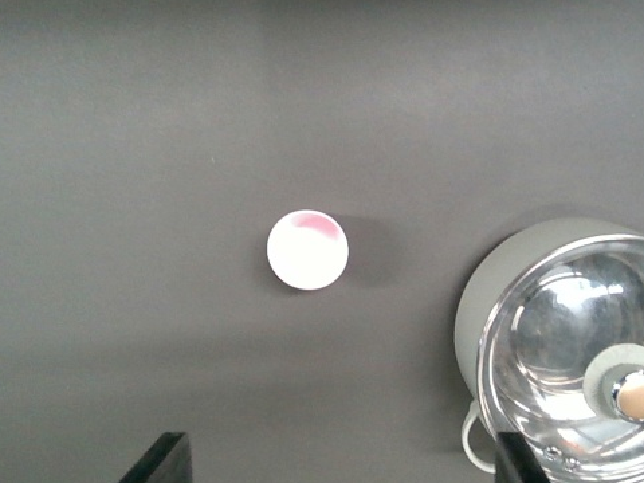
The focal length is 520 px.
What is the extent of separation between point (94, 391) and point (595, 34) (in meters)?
0.689

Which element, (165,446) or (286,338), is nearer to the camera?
(165,446)

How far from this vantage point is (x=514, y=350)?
54.5cm

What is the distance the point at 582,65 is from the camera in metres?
0.535

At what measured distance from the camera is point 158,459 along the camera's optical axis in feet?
0.440

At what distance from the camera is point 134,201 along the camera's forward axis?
59.6 cm

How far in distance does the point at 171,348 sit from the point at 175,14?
365 millimetres

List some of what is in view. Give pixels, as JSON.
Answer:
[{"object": "glass lid", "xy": [605, 360]}]

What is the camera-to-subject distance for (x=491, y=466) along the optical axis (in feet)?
1.661

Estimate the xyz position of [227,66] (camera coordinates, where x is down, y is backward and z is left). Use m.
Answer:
(-0.185, -0.568, 0.099)

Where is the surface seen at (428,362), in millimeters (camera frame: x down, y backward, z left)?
(142, -591, -124)

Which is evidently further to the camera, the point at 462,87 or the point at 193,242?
the point at 193,242

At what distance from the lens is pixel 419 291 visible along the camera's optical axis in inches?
22.87

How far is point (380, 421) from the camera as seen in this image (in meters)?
0.605

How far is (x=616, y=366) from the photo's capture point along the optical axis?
396 mm

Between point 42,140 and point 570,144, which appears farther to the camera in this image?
point 42,140

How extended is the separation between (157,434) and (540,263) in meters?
0.482

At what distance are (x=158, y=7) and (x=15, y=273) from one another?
337 millimetres
